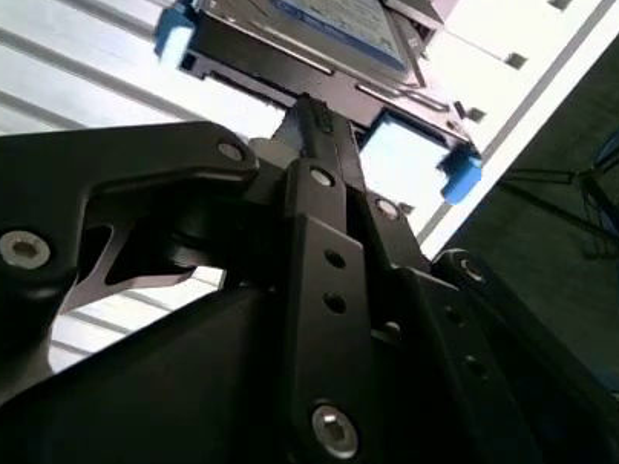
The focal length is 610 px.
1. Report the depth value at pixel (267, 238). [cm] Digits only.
11.4
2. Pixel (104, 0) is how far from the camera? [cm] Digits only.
31.9
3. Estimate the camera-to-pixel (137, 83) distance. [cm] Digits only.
35.1
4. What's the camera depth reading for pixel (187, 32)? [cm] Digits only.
17.0
